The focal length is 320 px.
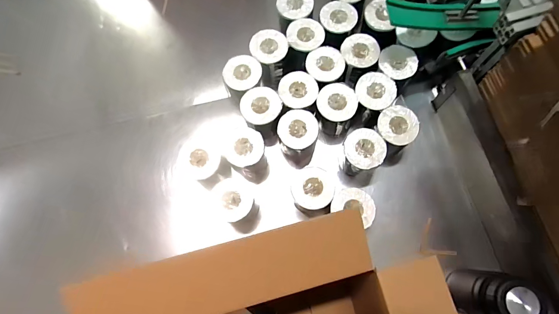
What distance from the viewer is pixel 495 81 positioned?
62.3 cm

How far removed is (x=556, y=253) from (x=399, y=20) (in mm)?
549

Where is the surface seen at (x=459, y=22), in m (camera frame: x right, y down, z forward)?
(0.399, -0.298, 0.686)

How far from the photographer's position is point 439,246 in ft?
3.142

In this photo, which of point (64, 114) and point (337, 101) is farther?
point (64, 114)

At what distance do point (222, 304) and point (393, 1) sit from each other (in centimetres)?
64.4

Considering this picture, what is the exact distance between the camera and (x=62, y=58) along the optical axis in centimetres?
89.6

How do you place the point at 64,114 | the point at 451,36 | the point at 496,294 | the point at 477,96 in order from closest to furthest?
the point at 496,294 → the point at 477,96 → the point at 451,36 → the point at 64,114

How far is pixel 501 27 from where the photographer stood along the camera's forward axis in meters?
0.563

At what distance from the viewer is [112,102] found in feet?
2.892

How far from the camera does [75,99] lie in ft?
2.889

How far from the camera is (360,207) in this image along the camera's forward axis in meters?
0.667

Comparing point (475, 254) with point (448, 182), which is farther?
point (475, 254)

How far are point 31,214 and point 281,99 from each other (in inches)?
29.31

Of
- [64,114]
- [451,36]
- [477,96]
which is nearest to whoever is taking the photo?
[477,96]

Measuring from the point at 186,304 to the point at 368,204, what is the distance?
408 mm

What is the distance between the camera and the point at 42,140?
879mm

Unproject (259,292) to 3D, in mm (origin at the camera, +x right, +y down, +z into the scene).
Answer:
(-27, 186, 435)

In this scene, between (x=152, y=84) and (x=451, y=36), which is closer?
(x=451, y=36)

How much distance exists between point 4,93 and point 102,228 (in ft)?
1.480

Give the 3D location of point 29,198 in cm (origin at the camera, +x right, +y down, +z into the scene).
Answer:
(-66.7, 11.2, 88.1)

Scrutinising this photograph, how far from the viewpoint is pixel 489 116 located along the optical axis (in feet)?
2.108

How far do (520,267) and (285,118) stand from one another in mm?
583
